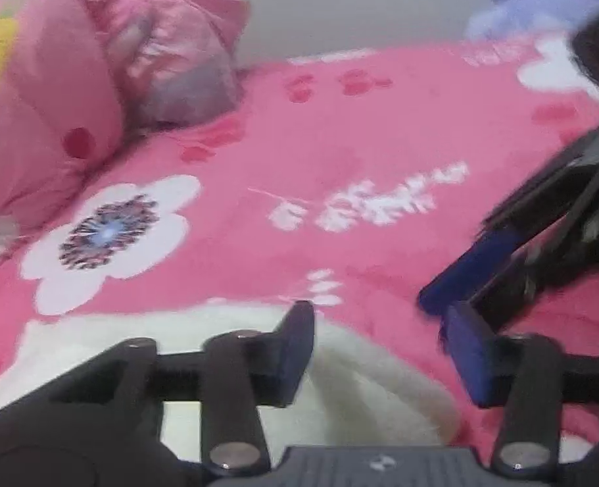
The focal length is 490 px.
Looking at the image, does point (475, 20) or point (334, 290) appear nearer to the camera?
point (334, 290)

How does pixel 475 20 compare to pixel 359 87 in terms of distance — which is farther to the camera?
pixel 475 20

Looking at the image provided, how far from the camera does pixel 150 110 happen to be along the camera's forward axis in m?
0.732

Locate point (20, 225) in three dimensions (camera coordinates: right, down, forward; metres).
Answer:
(-0.389, -0.015, 0.595)

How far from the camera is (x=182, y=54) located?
677mm

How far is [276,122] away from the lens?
63.2 cm

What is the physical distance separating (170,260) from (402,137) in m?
0.260

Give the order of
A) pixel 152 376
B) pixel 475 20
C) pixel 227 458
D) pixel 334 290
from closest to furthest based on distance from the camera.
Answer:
pixel 227 458 → pixel 152 376 → pixel 334 290 → pixel 475 20

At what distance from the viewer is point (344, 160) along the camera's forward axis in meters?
0.485

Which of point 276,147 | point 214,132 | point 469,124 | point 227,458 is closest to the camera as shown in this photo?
point 227,458

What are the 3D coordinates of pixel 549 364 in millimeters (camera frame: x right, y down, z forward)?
(47, 24, 83)

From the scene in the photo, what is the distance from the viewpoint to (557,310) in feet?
0.784

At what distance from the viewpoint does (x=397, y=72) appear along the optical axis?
0.650m

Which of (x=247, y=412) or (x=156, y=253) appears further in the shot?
(x=156, y=253)

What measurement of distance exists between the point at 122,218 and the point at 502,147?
0.423 metres

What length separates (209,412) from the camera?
7.7 centimetres

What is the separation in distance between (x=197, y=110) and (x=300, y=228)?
1.300 ft

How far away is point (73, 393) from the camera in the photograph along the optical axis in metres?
0.083

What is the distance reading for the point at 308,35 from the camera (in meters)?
1.564

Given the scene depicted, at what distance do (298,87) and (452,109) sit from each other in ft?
1.011

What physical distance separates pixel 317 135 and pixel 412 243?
0.259 m

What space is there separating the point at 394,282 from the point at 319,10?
4.636 ft

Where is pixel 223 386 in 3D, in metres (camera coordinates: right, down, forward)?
(-0.014, 0.026, 0.085)
